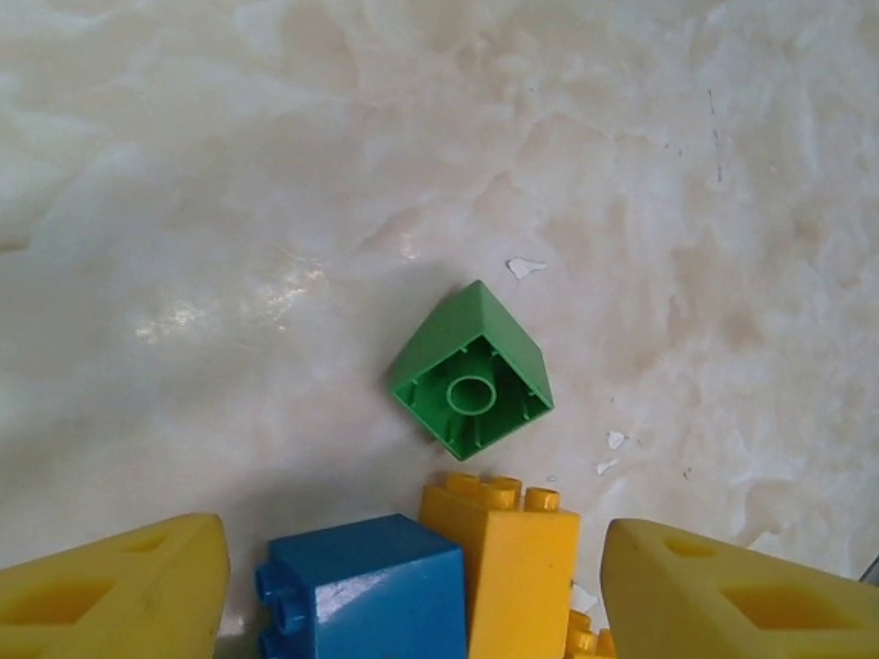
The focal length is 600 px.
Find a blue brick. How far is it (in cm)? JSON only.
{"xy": [367, 598], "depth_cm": 13.1}
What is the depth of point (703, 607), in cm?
6.4
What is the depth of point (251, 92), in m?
0.15
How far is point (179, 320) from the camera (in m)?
0.14
